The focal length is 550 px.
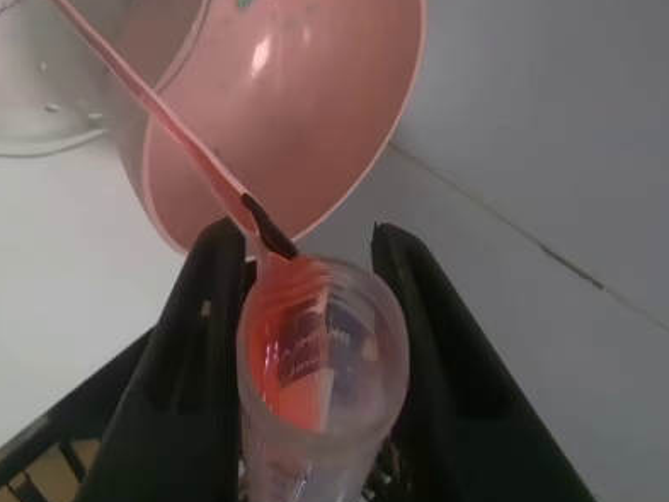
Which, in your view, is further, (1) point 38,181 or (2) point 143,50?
(1) point 38,181

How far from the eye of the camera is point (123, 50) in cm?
21.2

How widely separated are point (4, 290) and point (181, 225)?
0.109m

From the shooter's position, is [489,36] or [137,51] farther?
[489,36]

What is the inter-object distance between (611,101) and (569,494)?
0.893 feet

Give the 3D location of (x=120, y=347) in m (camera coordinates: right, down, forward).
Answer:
(-0.148, 0.067, 0.363)

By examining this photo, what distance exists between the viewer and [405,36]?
0.865 ft

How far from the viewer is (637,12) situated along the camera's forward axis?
260 mm

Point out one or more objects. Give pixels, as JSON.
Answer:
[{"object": "thin red stream", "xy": [184, 136]}, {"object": "red test tube", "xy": [307, 371]}]

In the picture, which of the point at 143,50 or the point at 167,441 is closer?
the point at 167,441

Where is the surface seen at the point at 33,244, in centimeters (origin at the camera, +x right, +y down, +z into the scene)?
(-15.0, -0.4, 25.9)

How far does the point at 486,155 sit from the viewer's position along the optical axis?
394mm

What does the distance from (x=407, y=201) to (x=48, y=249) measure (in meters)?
0.307

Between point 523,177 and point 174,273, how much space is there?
238 millimetres

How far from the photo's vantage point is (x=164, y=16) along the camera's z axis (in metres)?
0.187

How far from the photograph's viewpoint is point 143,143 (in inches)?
7.01

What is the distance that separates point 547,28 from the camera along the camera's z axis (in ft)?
0.971

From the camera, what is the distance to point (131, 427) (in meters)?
0.071
